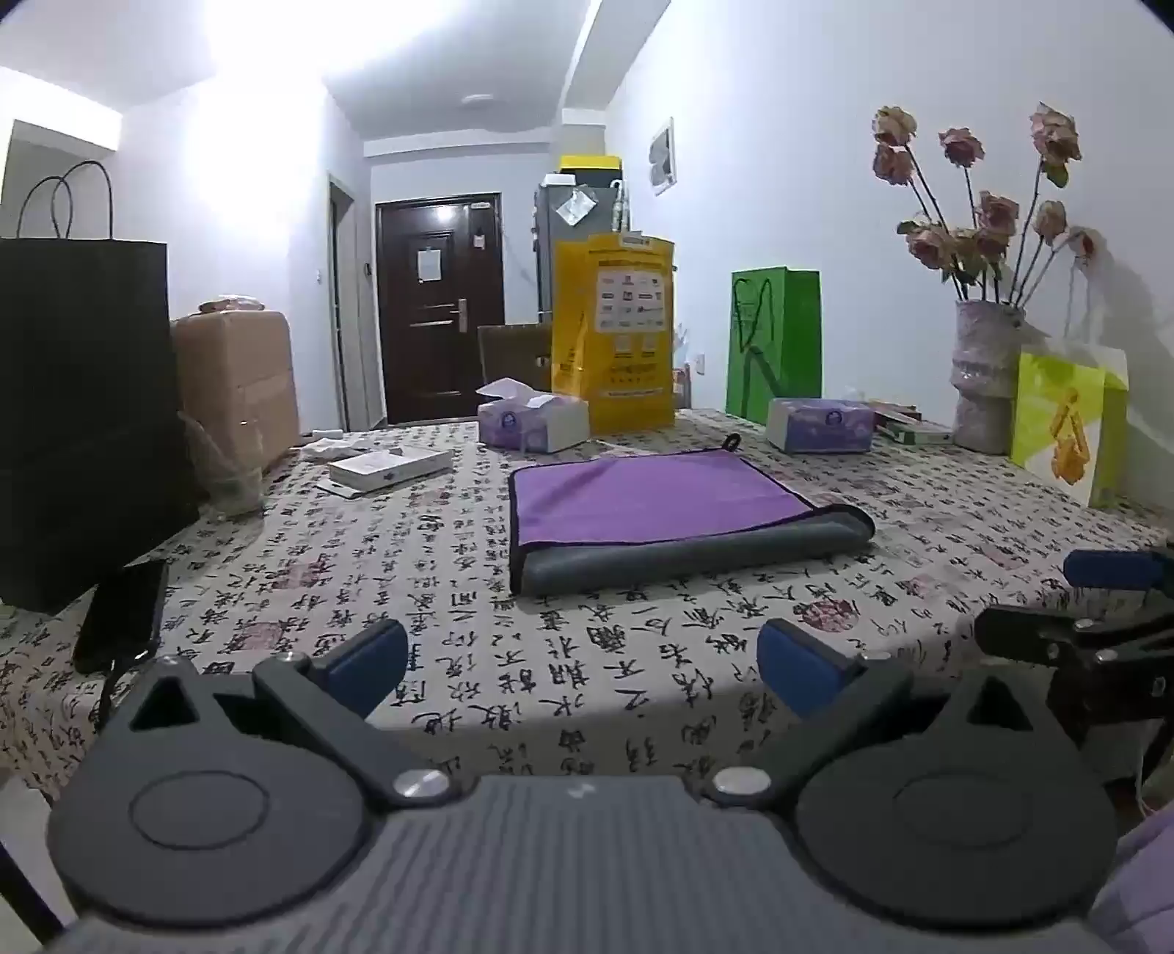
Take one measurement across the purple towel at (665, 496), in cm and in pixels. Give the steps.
True span ≈ 27.7 cm
Edge pixels: (515, 508), (785, 488)
Span in pixels = √((785 - 515)² + (508 - 488)²) = 271 px
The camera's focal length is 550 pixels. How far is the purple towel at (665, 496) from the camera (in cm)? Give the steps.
Depth = focal length · true span / span in pixels = 550 · 27.7 / 271 = 56.2 cm
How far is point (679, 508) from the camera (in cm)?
50.2
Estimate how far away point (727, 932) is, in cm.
3.7
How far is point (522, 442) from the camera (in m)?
0.740
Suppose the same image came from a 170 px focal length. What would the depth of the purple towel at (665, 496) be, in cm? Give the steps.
Depth = focal length · true span / span in pixels = 170 · 27.7 / 271 = 17.4 cm
